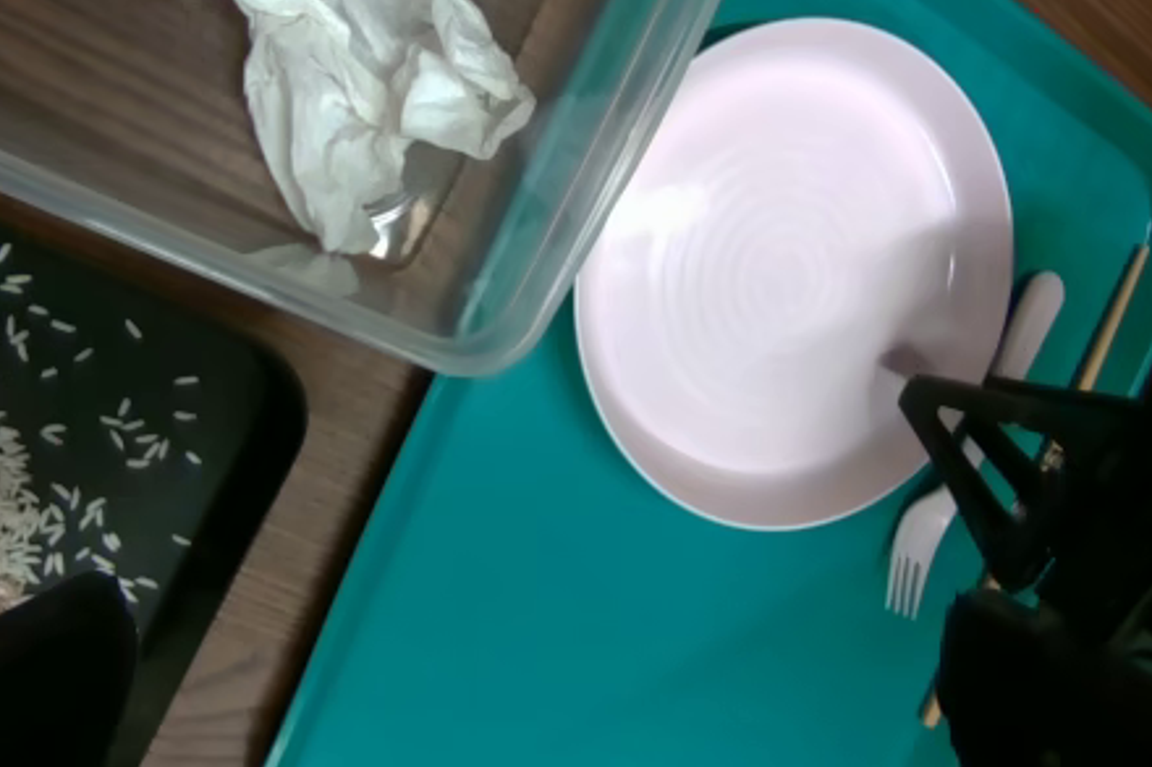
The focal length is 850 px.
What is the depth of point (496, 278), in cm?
21.9
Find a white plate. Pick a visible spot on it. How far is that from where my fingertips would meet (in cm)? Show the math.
Where the fingertips would meet: pixel (531, 620), depth ~ 9.5 cm
White plate: pixel (802, 265), depth ~ 32.8 cm
Forward = object depth - fingertip depth = 32.8 - 9.5 = 23.3 cm
Right of the fingertips ~ 10.2 cm
Down from the fingertips ~ -5.5 cm
Distance = sqrt(forward**2 + right**2 + down**2) = sqrt(23.3**2 + 10.2**2 + (-5.5)**2) = 26.0 cm
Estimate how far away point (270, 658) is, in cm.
29.1
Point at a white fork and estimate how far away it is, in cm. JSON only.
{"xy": [930, 514], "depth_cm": 36.3}
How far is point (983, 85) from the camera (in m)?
0.347
